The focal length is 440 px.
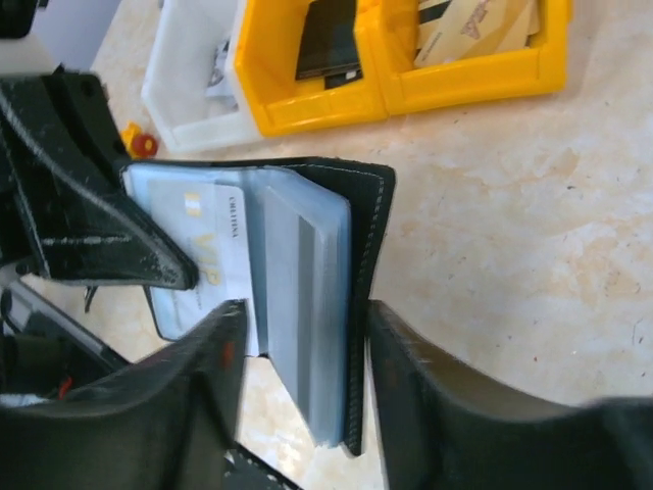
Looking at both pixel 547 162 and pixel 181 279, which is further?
pixel 547 162

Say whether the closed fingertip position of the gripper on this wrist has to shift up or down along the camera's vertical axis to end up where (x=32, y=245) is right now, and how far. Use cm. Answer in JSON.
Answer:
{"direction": "up", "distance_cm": 2.1}

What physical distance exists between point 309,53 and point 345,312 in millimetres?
351

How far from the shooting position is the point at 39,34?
65.1cm

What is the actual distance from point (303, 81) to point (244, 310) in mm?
339

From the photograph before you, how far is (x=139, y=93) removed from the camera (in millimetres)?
577

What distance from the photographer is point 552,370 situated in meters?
0.265

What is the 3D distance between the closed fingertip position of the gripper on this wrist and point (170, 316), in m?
0.105

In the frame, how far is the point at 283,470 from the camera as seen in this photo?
33.2 centimetres

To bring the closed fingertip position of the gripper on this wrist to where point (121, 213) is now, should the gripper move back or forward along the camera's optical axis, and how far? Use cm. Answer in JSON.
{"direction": "forward", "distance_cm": 5.3}

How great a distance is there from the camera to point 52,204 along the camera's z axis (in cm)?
21.2

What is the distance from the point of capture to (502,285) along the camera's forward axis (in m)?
0.293

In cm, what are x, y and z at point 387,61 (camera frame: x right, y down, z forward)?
(4.3, -13.0, 31.4)

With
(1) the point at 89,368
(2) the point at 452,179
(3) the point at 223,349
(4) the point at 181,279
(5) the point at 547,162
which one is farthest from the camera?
(1) the point at 89,368

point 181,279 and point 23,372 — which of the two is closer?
point 181,279

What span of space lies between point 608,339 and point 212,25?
19.06 inches

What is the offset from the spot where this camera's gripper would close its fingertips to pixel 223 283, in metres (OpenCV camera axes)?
(-0.041, -0.003, 0.060)

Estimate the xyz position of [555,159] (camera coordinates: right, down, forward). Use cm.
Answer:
(15.4, -5.7, 29.8)

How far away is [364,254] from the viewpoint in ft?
0.468

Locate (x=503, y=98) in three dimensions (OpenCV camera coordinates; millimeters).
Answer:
(121, -101, 305)

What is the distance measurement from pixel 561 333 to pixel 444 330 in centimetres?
7.1

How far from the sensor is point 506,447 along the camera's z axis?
1.84 inches

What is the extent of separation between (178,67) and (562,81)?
0.358 m

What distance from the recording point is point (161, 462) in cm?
6.6

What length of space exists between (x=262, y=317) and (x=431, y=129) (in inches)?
8.65

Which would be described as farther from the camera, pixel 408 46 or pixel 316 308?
pixel 408 46

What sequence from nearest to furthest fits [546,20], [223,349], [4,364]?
[223,349] → [546,20] → [4,364]
